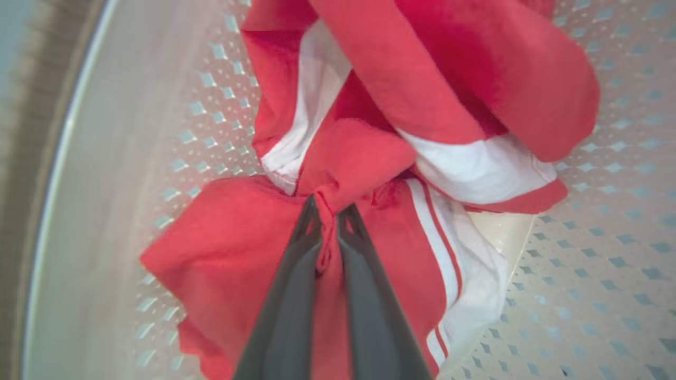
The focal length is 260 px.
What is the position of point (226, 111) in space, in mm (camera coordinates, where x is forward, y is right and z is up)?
(133, -58, 37)

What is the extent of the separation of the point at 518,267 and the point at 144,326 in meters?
0.217

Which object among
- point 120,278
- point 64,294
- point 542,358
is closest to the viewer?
point 64,294

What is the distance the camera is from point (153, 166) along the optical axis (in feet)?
0.352

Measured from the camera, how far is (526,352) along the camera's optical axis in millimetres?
143

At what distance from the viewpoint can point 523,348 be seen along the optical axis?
146mm

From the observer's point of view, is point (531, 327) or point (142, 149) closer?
point (142, 149)

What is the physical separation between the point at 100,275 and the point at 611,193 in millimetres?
237

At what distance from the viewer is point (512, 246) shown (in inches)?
6.74

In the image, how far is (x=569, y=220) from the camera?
0.145 metres

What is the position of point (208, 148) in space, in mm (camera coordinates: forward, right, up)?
(133, -67, 18)

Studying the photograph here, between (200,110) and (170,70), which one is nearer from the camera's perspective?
(170,70)

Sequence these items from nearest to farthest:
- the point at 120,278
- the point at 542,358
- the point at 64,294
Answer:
the point at 64,294 < the point at 120,278 < the point at 542,358

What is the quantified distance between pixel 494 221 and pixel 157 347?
0.208 meters

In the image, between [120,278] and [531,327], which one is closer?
[120,278]

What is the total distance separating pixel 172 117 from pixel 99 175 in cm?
3.5

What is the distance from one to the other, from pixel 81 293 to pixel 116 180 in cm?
4.4

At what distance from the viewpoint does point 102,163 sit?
0.286 ft

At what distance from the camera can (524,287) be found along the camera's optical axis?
0.520ft

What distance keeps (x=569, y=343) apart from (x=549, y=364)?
1.7cm

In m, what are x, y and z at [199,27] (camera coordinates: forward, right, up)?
(0.101, -0.055, 0.062)

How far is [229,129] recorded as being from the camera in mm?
140

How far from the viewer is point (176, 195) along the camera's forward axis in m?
0.123
